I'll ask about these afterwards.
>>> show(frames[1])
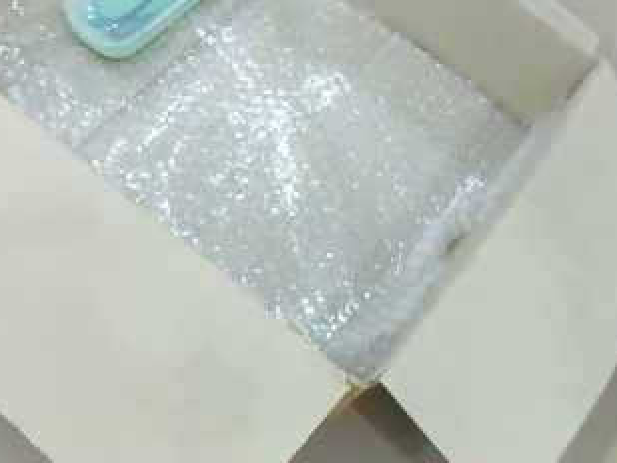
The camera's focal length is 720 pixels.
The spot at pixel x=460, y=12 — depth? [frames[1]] About 461 mm
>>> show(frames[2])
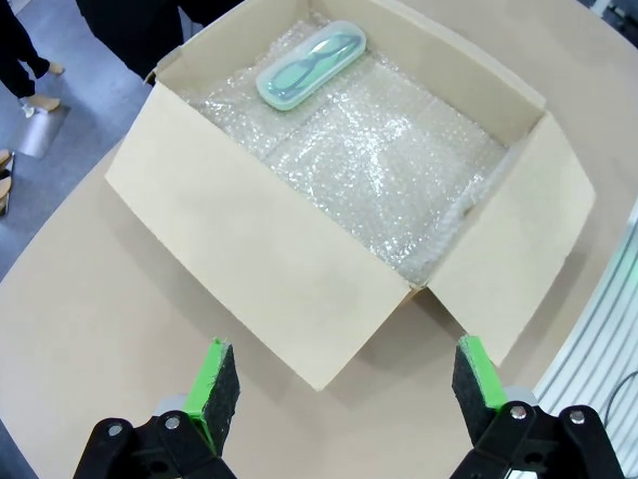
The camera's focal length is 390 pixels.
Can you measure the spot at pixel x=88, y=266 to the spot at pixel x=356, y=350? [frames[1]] About 157 mm
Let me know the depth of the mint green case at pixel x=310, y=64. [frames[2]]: About 461 mm
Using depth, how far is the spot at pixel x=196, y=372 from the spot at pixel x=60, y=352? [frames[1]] About 69 mm
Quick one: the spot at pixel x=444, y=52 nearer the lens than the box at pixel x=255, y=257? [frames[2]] No
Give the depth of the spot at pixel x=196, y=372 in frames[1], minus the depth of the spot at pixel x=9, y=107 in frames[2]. -1309 mm
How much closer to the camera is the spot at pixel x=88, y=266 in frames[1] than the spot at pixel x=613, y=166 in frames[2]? 123 mm
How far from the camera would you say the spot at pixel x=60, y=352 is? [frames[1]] About 329 mm
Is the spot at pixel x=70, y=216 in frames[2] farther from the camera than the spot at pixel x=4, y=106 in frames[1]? Yes
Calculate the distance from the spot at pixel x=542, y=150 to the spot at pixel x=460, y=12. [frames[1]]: About 133 mm
